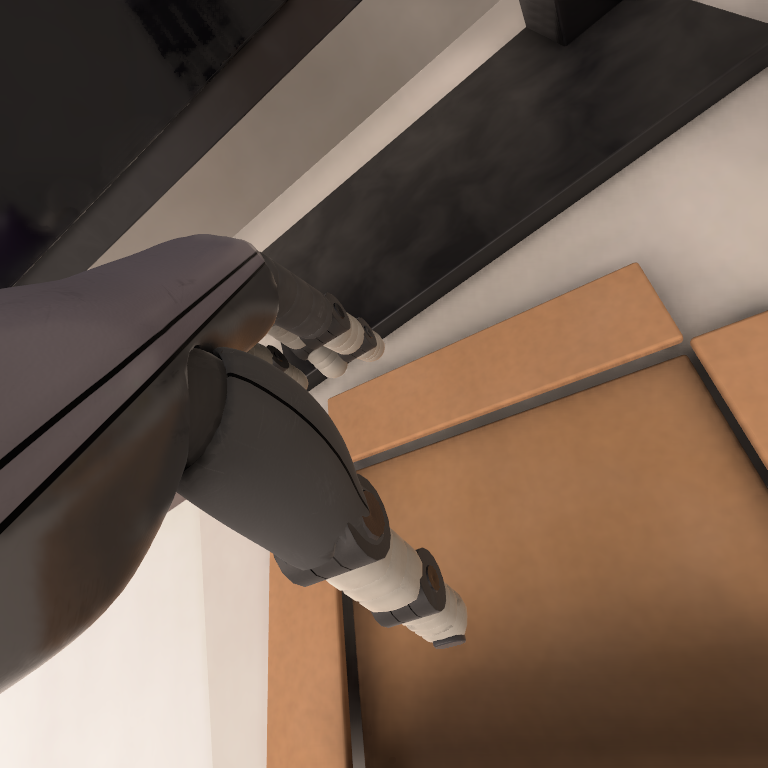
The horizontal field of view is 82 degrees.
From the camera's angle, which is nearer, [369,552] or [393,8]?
[369,552]

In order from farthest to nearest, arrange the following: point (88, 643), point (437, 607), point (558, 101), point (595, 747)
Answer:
point (88, 643) > point (558, 101) > point (595, 747) > point (437, 607)

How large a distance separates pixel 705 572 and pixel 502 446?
0.319ft

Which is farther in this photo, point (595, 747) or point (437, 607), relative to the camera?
point (595, 747)

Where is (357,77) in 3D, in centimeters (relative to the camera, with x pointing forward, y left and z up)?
(111.8, 6.7, 77.7)

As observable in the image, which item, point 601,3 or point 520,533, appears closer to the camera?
point 520,533

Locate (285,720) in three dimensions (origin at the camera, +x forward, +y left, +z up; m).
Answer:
(0.222, 0.050, -0.170)

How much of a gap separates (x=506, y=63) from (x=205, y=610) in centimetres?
47.2

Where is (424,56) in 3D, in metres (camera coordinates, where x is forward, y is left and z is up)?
(1.129, -0.104, 0.838)

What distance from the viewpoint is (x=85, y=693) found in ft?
1.152

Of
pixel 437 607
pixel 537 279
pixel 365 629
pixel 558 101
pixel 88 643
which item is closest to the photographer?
pixel 437 607

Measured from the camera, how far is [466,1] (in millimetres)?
1068

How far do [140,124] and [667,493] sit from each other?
1.229 feet

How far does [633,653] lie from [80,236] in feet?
1.423

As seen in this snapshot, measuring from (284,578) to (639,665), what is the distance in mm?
180

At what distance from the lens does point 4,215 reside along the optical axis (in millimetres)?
310

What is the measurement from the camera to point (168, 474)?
0.063 metres

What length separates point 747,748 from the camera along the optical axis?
0.484ft

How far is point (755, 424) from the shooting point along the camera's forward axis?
0.559 feet

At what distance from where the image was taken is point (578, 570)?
0.636 ft

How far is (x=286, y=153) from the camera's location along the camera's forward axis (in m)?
1.203

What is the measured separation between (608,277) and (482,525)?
0.143 metres

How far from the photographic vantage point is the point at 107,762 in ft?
1.020
